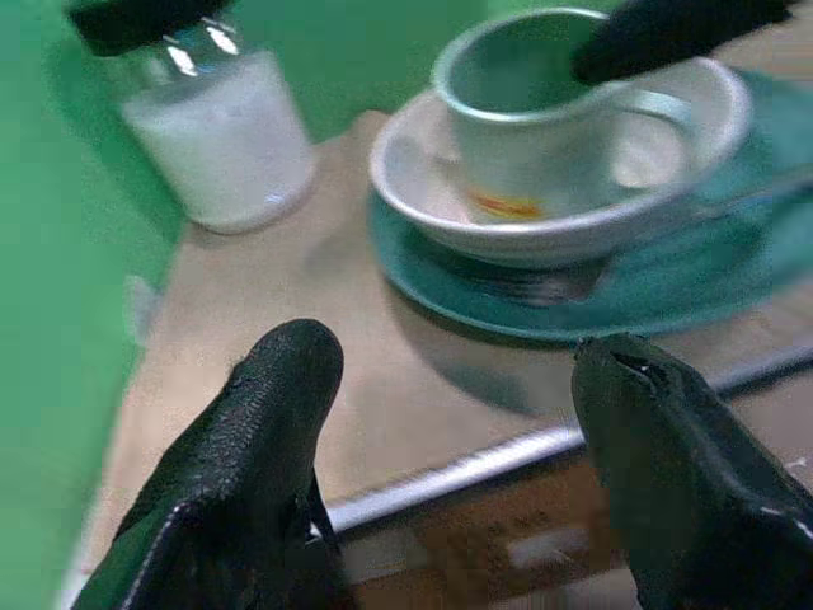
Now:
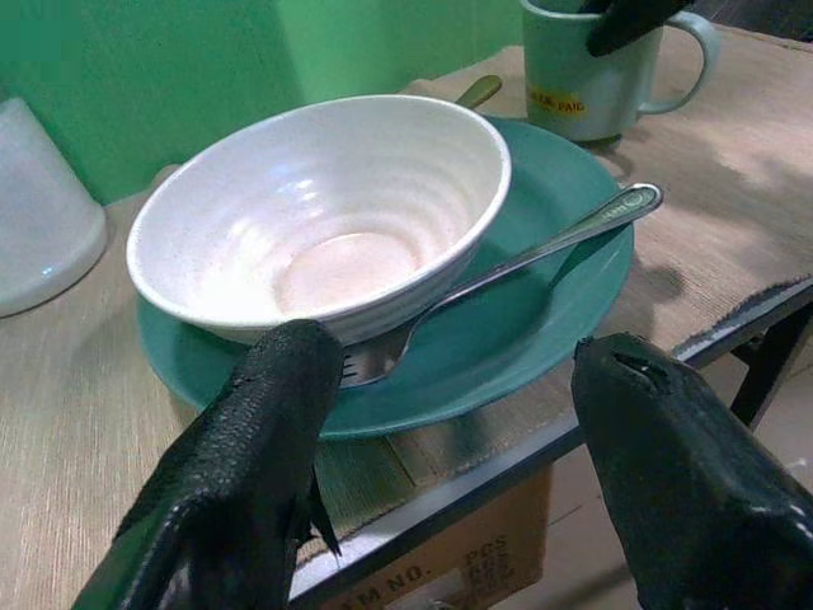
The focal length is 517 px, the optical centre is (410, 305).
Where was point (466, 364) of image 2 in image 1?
[668, 295]
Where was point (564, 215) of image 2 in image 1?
[780, 159]
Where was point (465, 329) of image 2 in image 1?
[666, 265]
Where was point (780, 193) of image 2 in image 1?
out of view
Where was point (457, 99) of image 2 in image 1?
hidden
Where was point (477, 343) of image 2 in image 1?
[678, 278]
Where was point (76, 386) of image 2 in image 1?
[305, 292]
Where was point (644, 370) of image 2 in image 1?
on the gripper
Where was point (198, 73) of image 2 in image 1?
[402, 24]
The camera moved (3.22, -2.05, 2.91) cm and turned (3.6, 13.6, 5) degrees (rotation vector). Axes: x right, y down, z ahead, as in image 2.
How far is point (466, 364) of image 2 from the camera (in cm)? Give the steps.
Same point in image 1: (668, 295)
Lens distortion: small
With the camera's turn undone = (668, 295) rotated by (-3.6, -13.6, -5) degrees = (528, 312)
Shift in x = 528 − 466 = 62 px
Pixels from centre = 528 − 410 = 118 px
Depth = (focal length × move right − pixels from centre × move ahead) / shift = (517 × 3.22 − 118 × 2.91) / 62 = (1664.74 − 343.38) / 62 = 1321.36 / 62 = 21.3 cm
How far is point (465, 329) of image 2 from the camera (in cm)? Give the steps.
Same point in image 1: (666, 265)
Lens distortion: small
With the camera's turn undone = (666, 265) rotated by (-3.6, -13.6, -5) degrees = (524, 284)
Shift in x = 524 − 465 = 59 px
Pixels from centre = 524 − 410 = 114 px
Depth = (focal length × move right − pixels from centre × move ahead) / shift = (517 × 3.22 − 114 × 2.91) / 59 = (1664.74 − 331.74) / 59 = 1333 / 59 = 22.6 cm
